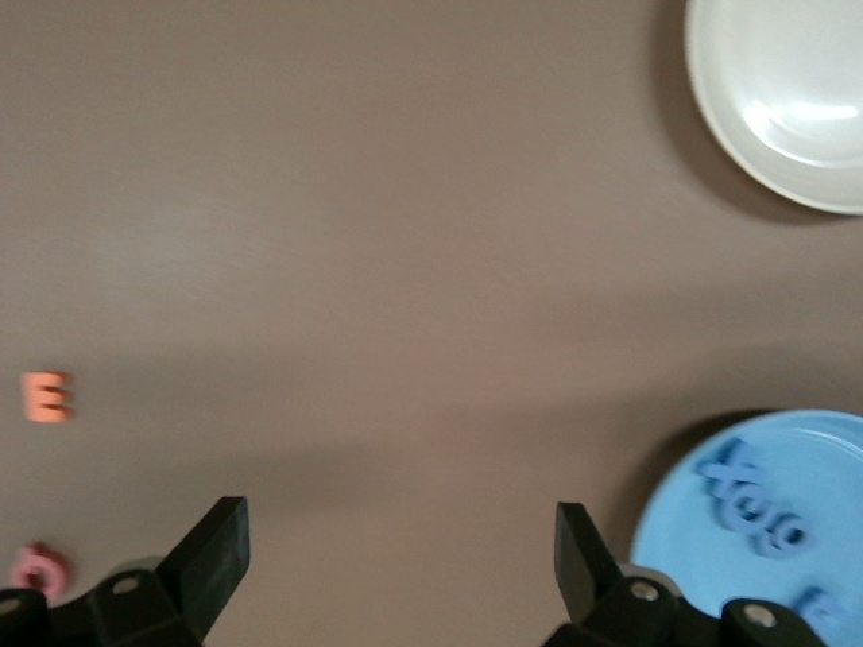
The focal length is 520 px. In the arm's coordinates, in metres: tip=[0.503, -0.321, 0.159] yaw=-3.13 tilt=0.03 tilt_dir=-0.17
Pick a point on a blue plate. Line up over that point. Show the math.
Blue plate: at (829, 452)
Going straight down, the gripper lands at: (427, 406)
Gap right in the picture ≈ 0.248 m
Gap up in the picture ≈ -0.030 m
Picture right, in the arm's axes = (cos(yaw), sin(yaw)) = (cos(-3.13), sin(-3.13)) = (-1.000, -0.012)
Picture up, in the arm's axes = (-sin(yaw), cos(yaw)) = (0.012, -1.000)
Move = gap right × picture right + gap up × picture up = 0.248 × (-1.000, -0.012) + (-0.030) × (0.012, -1.000) = (-0.248, 0.027) m
Goal = tip + move = (0.503, -0.321) + (-0.248, 0.027) = (0.255, -0.294) m
Length of the move = √((-0.248)² + 0.027²) = 0.249 m
Already lined up (within 0.02 m)? 0.249 ≥ 0.02, so no
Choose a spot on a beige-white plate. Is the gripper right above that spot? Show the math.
Beige-white plate: at (754, 121)
Going straight down, the gripper lands at: (427, 406)
Gap right in the picture ≈ 0.192 m
Gap up in the picture ≈ 0.168 m
Picture right, in the arm's axes = (cos(yaw), sin(yaw)) = (cos(-3.13), sin(-3.13)) = (-1.000, -0.012)
Picture up, in the arm's axes = (-sin(yaw), cos(yaw)) = (0.012, -1.000)
Move = gap right × picture right + gap up × picture up = 0.192 × (-1.000, -0.012) + 0.168 × (0.012, -1.000) = (-0.190, -0.170) m
Goal = tip + move = (0.503, -0.321) + (-0.190, -0.170) = (0.313, -0.491) m
Length of the move = √((-0.190)² + (-0.170)²) = 0.255 m
Lined up (within 0.02 m)? 0.255 ≥ 0.02, so no
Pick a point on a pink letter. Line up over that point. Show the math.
Pink letter: at (35, 570)
Going straight down, the gripper lands at: (427, 406)
Gap right in the picture ≈ -0.263 m
Gap up in the picture ≈ -0.109 m
Picture right, in the arm's axes = (cos(yaw), sin(yaw)) = (cos(-3.13), sin(-3.13)) = (-1.000, -0.012)
Picture up, in the arm's axes = (-sin(yaw), cos(yaw)) = (0.012, -1.000)
Move = gap right × picture right + gap up × picture up = -0.263 × (-1.000, -0.012) + (-0.109) × (0.012, -1.000) = (0.262, 0.112) m
Goal = tip + move = (0.503, -0.321) + (0.262, 0.112) = (0.765, -0.209) m
Length of the move = √(0.262² + 0.112²) = 0.285 m
Already lined up (within 0.02 m)? 0.285 ≥ 0.02, so no
